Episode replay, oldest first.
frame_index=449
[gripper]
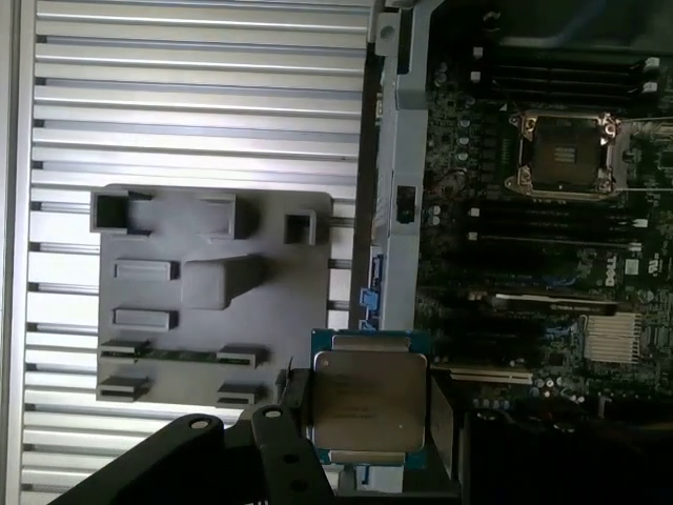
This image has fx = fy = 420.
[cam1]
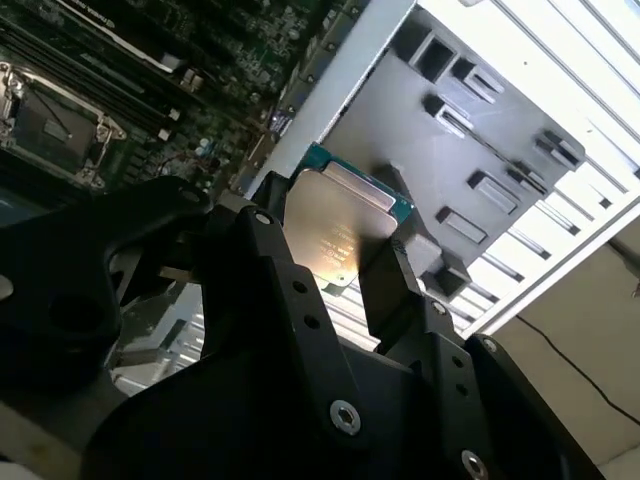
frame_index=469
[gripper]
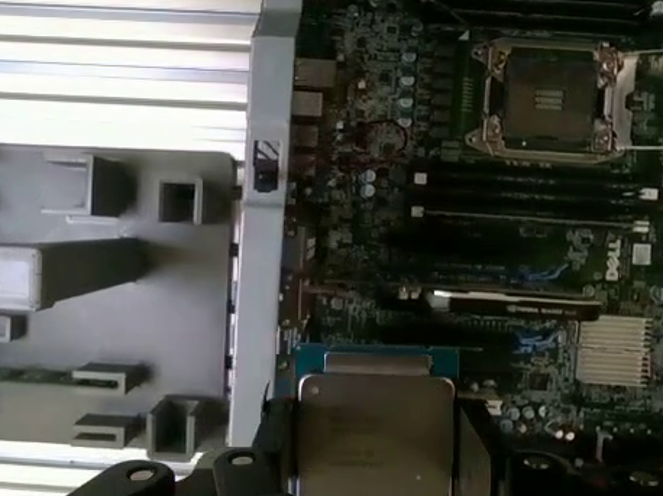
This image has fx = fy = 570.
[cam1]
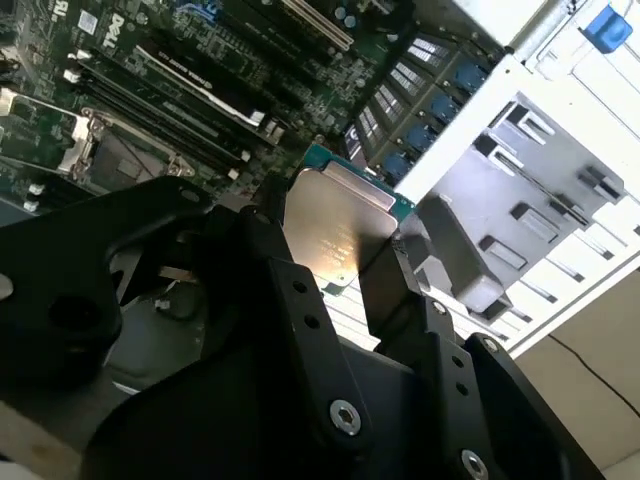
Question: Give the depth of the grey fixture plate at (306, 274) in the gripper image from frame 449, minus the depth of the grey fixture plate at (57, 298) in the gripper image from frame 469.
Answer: 4.6 inches

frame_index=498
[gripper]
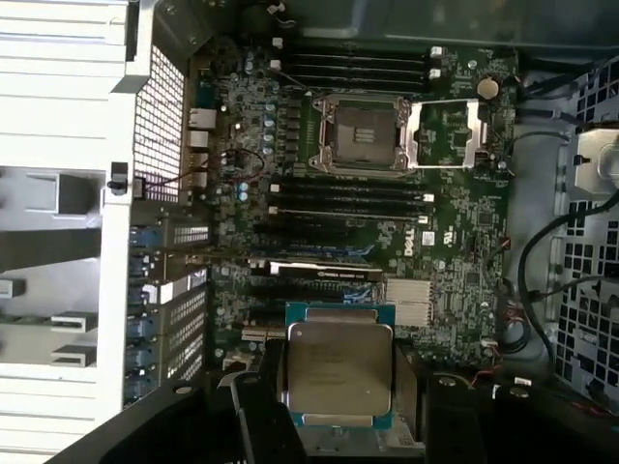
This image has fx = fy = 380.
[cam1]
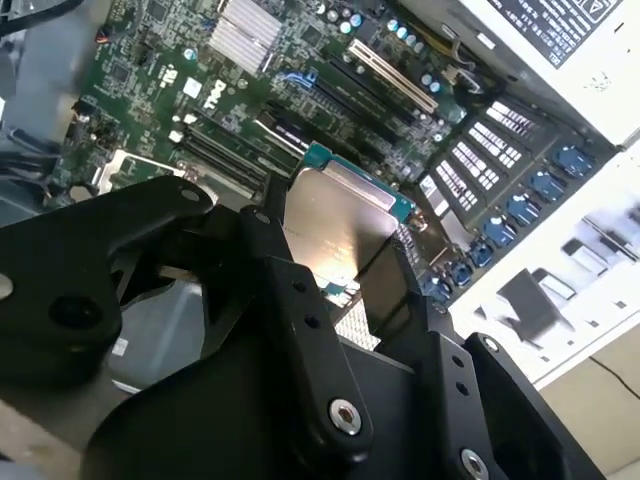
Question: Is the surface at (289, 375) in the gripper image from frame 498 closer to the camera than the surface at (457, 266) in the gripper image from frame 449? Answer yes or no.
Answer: Yes

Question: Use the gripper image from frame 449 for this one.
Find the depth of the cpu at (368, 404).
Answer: 6.2 inches

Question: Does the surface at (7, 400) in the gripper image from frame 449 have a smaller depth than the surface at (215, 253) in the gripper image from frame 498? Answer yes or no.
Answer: No

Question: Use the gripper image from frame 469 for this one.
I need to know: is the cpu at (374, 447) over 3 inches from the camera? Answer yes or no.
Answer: Yes

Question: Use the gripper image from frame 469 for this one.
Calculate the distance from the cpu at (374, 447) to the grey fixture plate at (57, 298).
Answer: 7.4 inches

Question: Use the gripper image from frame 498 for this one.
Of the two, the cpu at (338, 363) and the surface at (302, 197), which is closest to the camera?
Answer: The cpu at (338, 363)

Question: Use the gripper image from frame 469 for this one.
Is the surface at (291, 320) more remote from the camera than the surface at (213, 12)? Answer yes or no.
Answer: No

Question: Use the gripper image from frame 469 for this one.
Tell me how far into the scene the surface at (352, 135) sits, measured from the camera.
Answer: 14.5 inches

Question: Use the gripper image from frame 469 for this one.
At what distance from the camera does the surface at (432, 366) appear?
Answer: 6.3 inches

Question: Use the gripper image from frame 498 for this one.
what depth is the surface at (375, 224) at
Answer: 14.6 inches

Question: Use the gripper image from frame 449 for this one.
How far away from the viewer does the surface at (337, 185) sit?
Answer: 15.4 inches

